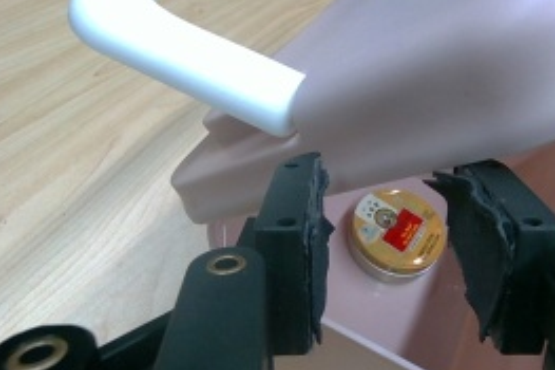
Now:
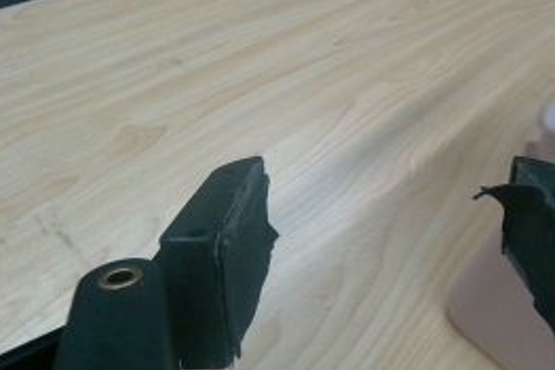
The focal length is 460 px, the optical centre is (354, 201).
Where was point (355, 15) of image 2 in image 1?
hidden
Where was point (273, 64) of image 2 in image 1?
[18, 110]
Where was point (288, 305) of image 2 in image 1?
out of view
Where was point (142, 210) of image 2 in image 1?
out of view
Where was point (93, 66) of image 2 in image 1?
out of view
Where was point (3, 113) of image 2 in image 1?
out of view
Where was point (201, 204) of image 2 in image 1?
on the gripper
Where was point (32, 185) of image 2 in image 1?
out of view
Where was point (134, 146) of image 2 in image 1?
out of view
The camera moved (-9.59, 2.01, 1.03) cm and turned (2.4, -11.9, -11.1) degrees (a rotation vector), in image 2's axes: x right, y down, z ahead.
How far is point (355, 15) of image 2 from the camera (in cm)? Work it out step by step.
Match in image 1: hidden, so can't triangulate
Depth by eye ≈ 44.9 cm
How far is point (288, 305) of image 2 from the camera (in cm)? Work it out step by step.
Match in image 1: out of view, so can't triangulate
Depth by eye ≈ 27.1 cm
